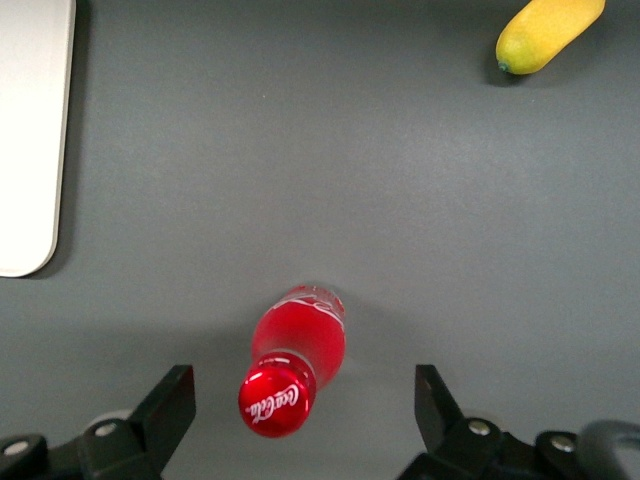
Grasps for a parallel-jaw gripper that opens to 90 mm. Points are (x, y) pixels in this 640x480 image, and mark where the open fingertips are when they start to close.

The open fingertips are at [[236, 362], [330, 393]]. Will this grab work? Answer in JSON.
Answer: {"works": true}

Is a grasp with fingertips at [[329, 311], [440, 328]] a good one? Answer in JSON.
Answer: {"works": false, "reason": "misses"}

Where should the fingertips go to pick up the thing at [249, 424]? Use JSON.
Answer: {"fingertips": [[286, 298], [301, 449]]}

